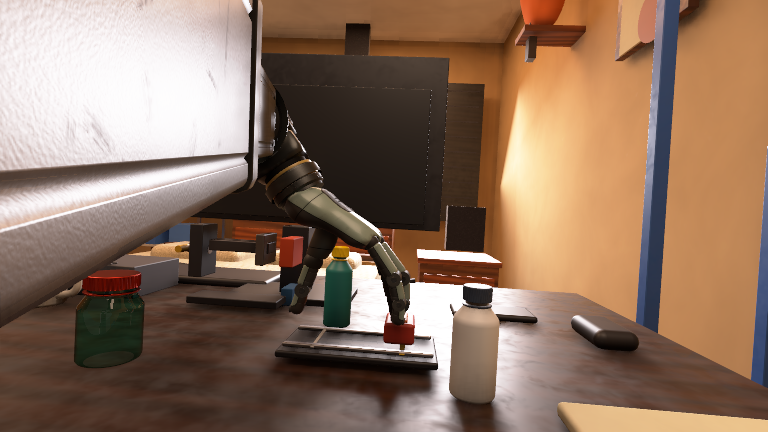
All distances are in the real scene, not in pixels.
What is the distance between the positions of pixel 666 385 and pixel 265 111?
1.623 ft

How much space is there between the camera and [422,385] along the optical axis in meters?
0.395

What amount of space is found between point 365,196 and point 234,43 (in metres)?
0.614

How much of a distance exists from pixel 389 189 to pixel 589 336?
1.293 ft

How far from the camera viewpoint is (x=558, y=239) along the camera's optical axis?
2097 millimetres

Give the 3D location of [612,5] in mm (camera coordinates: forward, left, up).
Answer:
(1644, -958, 883)

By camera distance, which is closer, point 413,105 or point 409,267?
point 413,105

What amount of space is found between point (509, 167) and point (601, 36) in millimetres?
1593

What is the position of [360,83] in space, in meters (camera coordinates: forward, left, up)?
(0.730, 0.044, 0.247)

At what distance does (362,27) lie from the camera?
353.2 cm

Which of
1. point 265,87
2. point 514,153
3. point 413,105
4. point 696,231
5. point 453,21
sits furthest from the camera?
point 453,21

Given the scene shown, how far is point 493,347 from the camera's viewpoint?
36.2cm

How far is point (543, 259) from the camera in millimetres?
2314

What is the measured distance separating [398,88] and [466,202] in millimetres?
3000

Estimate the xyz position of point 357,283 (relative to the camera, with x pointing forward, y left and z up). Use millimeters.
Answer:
(913, 62, -157)

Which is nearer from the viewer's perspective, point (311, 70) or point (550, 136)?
point (311, 70)

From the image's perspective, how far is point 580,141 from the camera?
188.7 centimetres

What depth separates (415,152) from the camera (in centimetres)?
72.0

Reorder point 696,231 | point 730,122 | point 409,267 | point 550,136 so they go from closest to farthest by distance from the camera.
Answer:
point 730,122 → point 696,231 → point 550,136 → point 409,267

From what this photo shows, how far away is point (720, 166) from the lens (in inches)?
39.92

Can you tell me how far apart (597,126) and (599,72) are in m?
0.241

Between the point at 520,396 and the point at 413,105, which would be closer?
the point at 520,396

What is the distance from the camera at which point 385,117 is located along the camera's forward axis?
0.723 m
